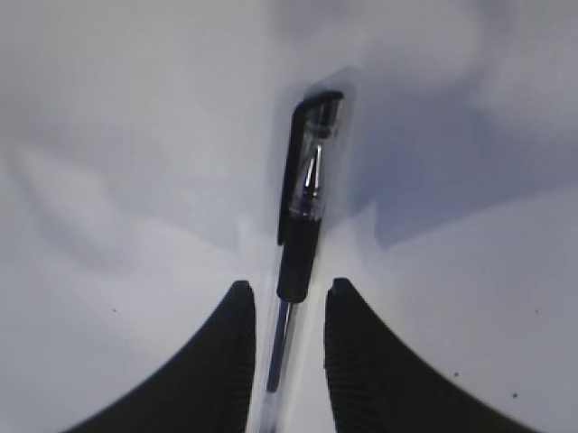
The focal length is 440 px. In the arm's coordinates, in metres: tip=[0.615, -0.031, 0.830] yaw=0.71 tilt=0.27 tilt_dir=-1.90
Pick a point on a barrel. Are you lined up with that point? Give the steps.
Barrel: at (287, 287)
Going straight down, the gripper lands at: (299, 250)
Gap right in the image ≈ -0.004 m
Gap up in the image ≈ -0.014 m
Image right, in the arm's axes = (cos(yaw), sin(yaw)) = (cos(0.71), sin(0.71)) = (0.758, 0.652)
Image up, in the arm's axes = (-sin(yaw), cos(yaw)) = (-0.652, 0.758)
Move = gap right × image right + gap up × image up = -0.004 × (0.758, 0.652) + (-0.014) × (-0.652, 0.758) = (0.006, -0.013) m
Goal = tip + move = (0.615, -0.031) + (0.006, -0.013) = (0.621, -0.044) m
Length of the move = √(0.006² + (-0.013)²) = 0.014 m
Lined up (within 0.02 m)? 0.014 < 0.02, so yes
